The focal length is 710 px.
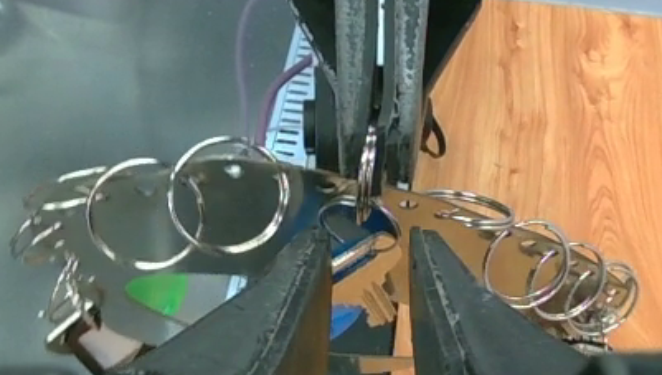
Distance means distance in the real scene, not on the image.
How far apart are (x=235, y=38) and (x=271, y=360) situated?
642 mm

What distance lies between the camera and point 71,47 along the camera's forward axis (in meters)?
0.690

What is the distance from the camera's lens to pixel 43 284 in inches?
22.10

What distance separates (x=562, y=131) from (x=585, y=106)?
3.9 cm

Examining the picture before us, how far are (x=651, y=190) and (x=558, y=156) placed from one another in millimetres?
84

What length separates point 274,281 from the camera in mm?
113

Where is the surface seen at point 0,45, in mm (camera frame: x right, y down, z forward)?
(-315, -136, 692)

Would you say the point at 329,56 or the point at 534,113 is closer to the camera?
the point at 329,56

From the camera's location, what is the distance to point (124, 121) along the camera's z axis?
0.642m

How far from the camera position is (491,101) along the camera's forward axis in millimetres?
654

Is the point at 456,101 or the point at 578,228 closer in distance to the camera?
the point at 578,228

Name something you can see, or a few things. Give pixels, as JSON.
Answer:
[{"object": "green tag", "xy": [160, 293]}, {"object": "silvery keyring", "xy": [368, 152]}, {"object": "brass key", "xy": [368, 293]}]

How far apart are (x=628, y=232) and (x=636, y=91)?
0.157m

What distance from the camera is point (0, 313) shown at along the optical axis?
550 mm

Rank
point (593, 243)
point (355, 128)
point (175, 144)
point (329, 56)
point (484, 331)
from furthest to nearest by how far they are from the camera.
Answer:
point (175, 144) → point (593, 243) → point (329, 56) → point (355, 128) → point (484, 331)

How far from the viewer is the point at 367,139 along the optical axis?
12.9cm

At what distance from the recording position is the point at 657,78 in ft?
2.192

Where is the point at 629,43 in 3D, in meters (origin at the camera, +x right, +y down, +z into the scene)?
(0.303, -0.145, 0.692)
